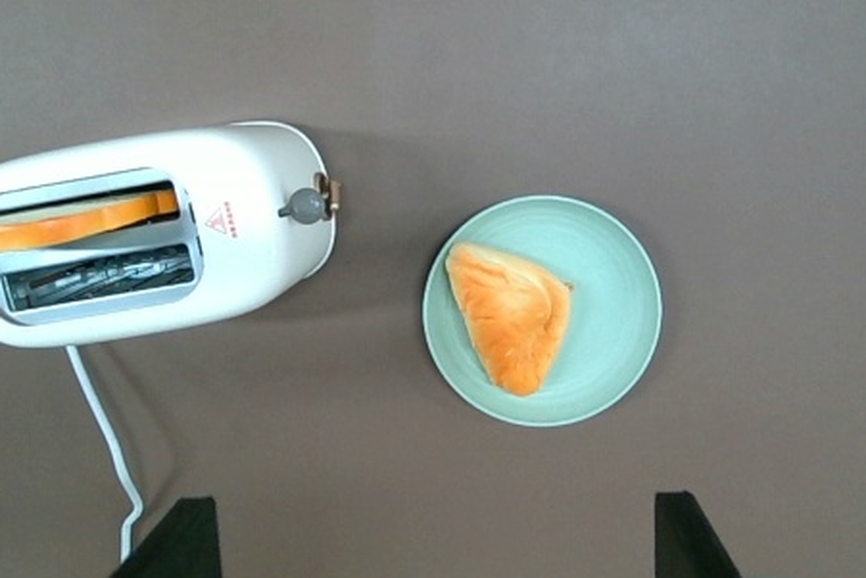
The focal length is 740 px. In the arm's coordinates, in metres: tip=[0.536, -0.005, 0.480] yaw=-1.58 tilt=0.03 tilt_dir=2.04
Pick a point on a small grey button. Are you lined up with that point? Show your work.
Small grey button: pixel (308, 204)
Where the gripper would land: (498, 217)
Error right in the picture ≈ -0.124 m
Error up in the picture ≈ 0.026 m
Picture right, in the arm's axes = (cos(yaw), sin(yaw)) = (cos(-1.58), sin(-1.58)) = (-0.009, -1.000)
Picture up, in the arm's axes = (-sin(yaw), cos(yaw)) = (1.000, -0.009)
Move = error right × picture right + error up × picture up = -0.124 × (-0.009, -1.000) + 0.026 × (1.000, -0.009) = (0.027, 0.124) m
New position = tip + move = (0.536, -0.005) + (0.027, 0.124) = (0.563, 0.119) m
Length of the move = √(0.027² + 0.124²) = 0.127 m
Lined up (within 0.02 m)? 0.127 ≥ 0.02, so no
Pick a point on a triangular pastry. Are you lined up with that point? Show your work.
Triangular pastry: pixel (511, 313)
Where the gripper would land: (498, 217)
Error right in the picture ≈ 0.010 m
Error up in the picture ≈ -0.074 m
Picture right, in the arm's axes = (cos(yaw), sin(yaw)) = (cos(-1.58), sin(-1.58)) = (-0.009, -1.000)
Picture up, in the arm's axes = (-sin(yaw), cos(yaw)) = (1.000, -0.009)
Move = error right × picture right + error up × picture up = 0.010 × (-0.009, -1.000) + (-0.074) × (1.000, -0.009) = (-0.074, -0.009) m
New position = tip + move = (0.536, -0.005) + (-0.074, -0.009) = (0.462, -0.014) m
Length of the move = √((-0.074)² + (-0.009)²) = 0.075 m
Lined up (within 0.02 m)? 0.075 ≥ 0.02, so no
